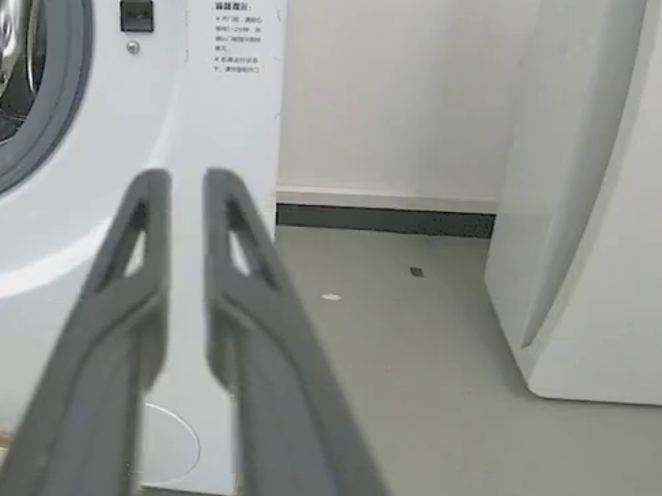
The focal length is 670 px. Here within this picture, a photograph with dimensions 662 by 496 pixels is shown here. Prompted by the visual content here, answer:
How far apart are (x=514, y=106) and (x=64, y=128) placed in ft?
2.307

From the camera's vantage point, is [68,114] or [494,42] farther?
[494,42]

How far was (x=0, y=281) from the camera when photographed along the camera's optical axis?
51.8 centimetres

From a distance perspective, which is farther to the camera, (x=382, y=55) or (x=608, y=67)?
(x=382, y=55)

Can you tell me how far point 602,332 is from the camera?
77.8 centimetres

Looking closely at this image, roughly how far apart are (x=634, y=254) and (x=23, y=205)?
1.849 feet

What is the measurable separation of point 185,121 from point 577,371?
0.559m

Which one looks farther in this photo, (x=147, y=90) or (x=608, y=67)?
(x=608, y=67)

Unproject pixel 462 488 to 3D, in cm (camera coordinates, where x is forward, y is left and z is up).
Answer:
(74.3, -12.4, -23.4)

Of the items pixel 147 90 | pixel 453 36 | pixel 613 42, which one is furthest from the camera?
pixel 453 36

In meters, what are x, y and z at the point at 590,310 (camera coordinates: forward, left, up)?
(0.758, -0.253, -0.058)

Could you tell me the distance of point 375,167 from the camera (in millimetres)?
1037

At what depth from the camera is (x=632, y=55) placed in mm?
639

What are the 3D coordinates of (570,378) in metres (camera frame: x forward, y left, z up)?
(0.826, -0.252, -0.136)

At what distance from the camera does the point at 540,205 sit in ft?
2.600

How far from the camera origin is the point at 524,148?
82.5 centimetres

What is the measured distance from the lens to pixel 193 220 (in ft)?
1.522

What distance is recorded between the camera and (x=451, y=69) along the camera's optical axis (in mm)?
955

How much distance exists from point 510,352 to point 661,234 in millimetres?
275

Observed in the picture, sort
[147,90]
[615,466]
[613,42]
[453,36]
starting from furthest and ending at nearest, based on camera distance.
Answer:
1. [453,36]
2. [615,466]
3. [613,42]
4. [147,90]

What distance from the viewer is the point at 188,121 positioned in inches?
17.26

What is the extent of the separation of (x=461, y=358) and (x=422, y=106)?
1.127ft

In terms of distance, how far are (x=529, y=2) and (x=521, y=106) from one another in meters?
0.180
